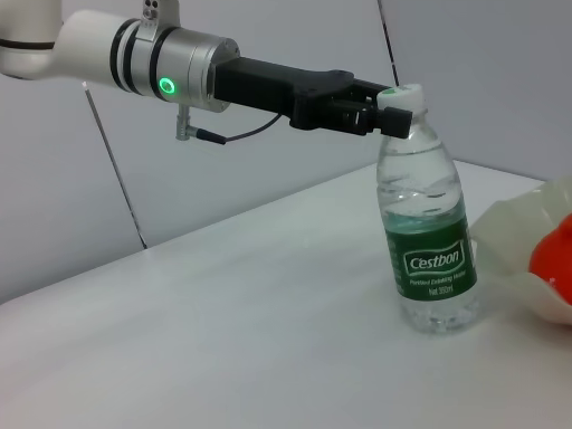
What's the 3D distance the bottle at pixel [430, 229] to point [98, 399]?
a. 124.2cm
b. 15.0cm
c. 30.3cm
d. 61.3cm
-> c. 30.3cm
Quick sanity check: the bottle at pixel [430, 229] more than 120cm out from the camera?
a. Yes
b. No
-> b. No
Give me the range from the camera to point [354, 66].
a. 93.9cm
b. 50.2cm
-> a. 93.9cm
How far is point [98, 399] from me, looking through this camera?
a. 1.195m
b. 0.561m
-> b. 0.561m
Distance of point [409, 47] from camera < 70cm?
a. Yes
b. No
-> b. No
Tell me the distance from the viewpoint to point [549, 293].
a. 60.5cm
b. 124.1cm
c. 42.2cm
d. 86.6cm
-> c. 42.2cm
